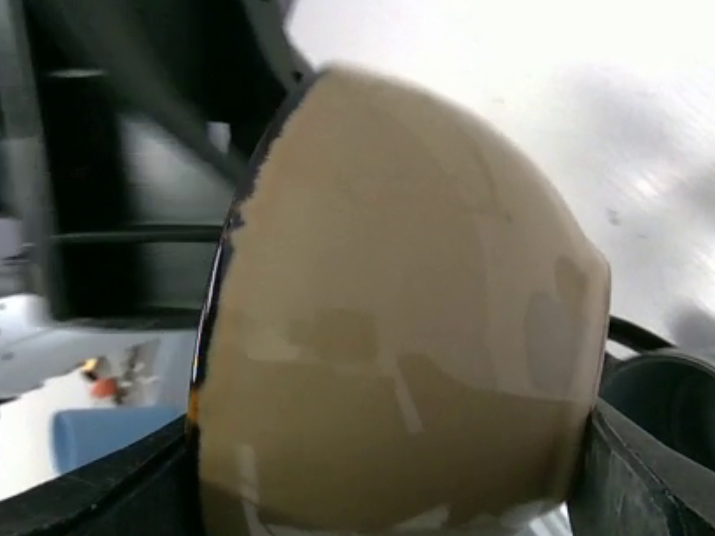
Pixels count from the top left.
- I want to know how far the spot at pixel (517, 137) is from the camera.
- I'd say 44.5 cm.
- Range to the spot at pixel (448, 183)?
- 11.2 cm.
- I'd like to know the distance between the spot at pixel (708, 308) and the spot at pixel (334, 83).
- Approximately 29.2 cm.
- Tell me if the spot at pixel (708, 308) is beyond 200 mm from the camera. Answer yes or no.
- Yes.
